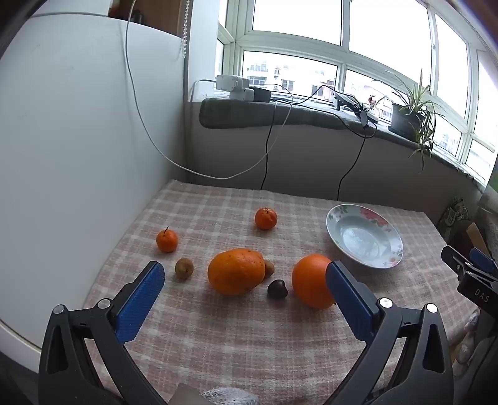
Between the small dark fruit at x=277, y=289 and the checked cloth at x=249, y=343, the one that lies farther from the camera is the small dark fruit.
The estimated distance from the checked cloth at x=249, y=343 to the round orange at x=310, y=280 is 10.6 centimetres.
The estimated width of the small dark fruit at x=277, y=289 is 2.7 centimetres.
